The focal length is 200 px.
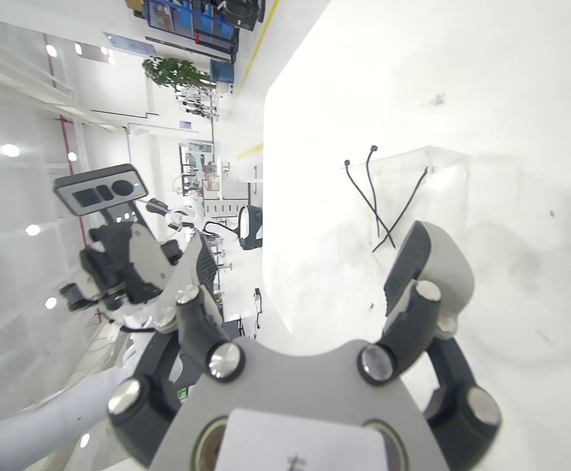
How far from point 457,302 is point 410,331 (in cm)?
2.6

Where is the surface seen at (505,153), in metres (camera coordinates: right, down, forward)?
(0.124, -0.041, 0.121)

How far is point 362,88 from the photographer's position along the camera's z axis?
0.750 ft

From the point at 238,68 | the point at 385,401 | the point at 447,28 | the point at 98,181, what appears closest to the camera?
the point at 385,401

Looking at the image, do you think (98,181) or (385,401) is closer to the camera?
(385,401)

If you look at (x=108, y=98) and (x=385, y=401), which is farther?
(x=108, y=98)

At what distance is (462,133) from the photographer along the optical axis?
0.141 meters

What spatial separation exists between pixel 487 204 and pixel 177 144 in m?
6.830

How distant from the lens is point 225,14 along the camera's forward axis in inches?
111.89

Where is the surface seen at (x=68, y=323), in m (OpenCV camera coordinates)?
(-5.236, 2.312, 4.423)

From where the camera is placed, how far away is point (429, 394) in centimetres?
16.4

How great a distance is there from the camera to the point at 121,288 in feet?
0.465

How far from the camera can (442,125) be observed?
0.153 m

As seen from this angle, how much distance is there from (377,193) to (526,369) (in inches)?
6.24

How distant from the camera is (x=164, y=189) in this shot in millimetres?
5574

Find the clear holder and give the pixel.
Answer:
(446, 170)

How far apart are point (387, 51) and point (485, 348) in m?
0.263

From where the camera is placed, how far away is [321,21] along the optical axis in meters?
0.303
